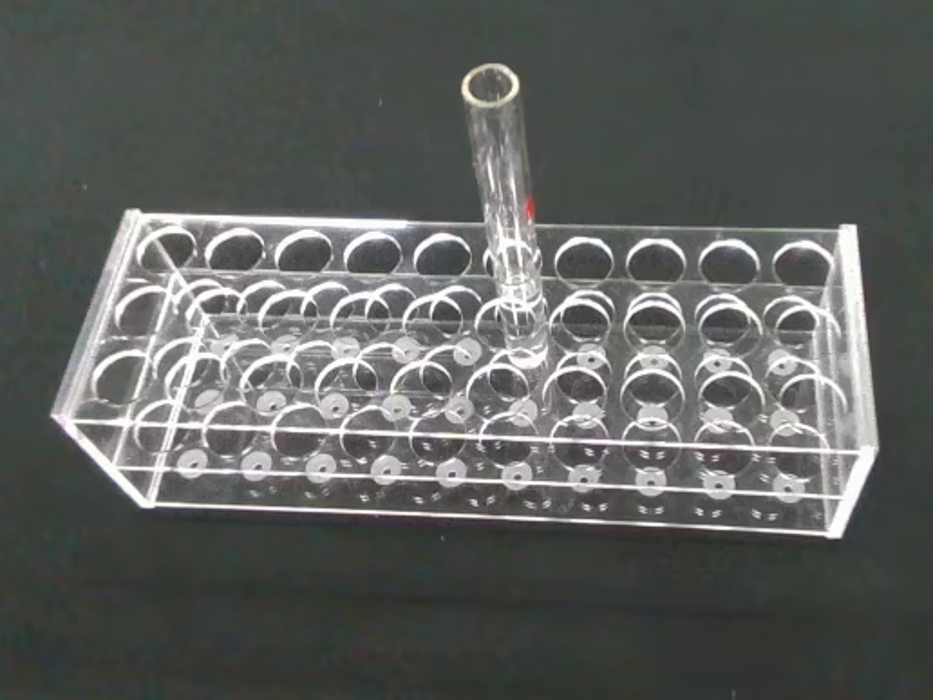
(1) How far should the jaws open to grab the test tube at (x=490, y=89) (centimeters)? Digits only.
Solution: 1.6
(2) How far does the camera sit from the test tube at (x=490, y=89) (centimeters)? Digits only.
Solution: 31.3
